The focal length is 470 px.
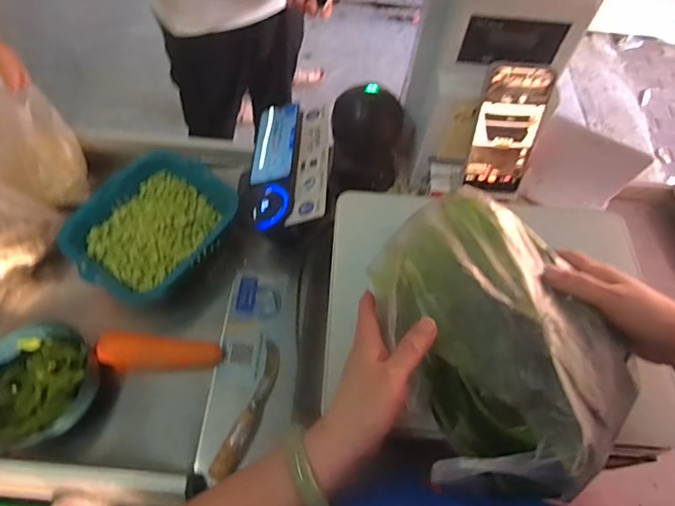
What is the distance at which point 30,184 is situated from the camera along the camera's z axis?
764 millimetres

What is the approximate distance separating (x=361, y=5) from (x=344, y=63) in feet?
1.46

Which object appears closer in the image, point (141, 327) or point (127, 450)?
point (127, 450)

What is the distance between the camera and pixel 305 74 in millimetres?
2193

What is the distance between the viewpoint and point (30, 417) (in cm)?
62.0

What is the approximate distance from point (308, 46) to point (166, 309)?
194.8cm

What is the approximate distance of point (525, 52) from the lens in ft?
1.62

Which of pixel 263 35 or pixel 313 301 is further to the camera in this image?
pixel 263 35

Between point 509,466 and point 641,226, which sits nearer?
point 509,466

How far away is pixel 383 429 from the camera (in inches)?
13.53

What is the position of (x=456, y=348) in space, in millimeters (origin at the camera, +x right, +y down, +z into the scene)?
(99, 79, 402)

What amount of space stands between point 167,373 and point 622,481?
0.61 meters

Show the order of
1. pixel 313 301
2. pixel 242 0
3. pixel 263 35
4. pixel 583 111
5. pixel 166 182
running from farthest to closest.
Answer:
pixel 583 111
pixel 263 35
pixel 242 0
pixel 166 182
pixel 313 301

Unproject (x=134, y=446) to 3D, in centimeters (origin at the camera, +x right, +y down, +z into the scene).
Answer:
(-26.7, 25.3, 63.9)

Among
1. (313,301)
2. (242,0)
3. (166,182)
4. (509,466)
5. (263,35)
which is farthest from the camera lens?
(263,35)

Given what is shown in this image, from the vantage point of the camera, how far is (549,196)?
697 millimetres

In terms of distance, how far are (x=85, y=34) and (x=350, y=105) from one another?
2.21m

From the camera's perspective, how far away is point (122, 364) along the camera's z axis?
2.203 ft

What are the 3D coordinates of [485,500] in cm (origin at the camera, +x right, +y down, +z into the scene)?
(10.4, 17.2, 34.5)

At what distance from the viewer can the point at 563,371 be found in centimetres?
35.1

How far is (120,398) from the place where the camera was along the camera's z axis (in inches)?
26.05

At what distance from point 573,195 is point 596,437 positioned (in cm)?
42.2

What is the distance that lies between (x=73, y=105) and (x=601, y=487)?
221.2 centimetres
